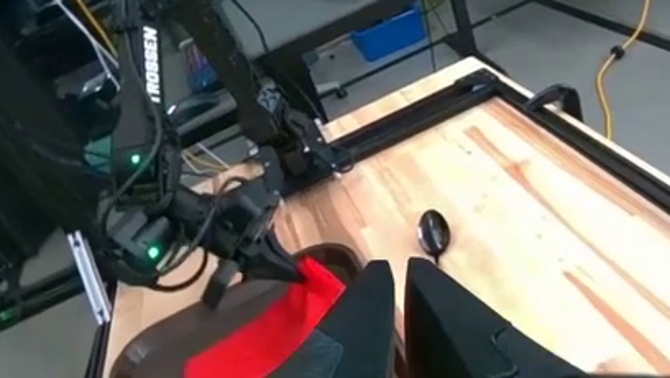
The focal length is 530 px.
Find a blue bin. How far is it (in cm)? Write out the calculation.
Position in the image: (378, 40)
Edge pixels: (358, 50), (422, 19)
Apparent size = √((422 - 358)² + (50 - 19)²) = 71 px
Real size ≈ 44.0 cm
Distance = focal length × real size / apparent size = 530 × 44.0 / 71 = 328.5 cm
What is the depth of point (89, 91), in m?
3.556
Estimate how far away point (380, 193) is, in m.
0.817
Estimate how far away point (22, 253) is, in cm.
309.3
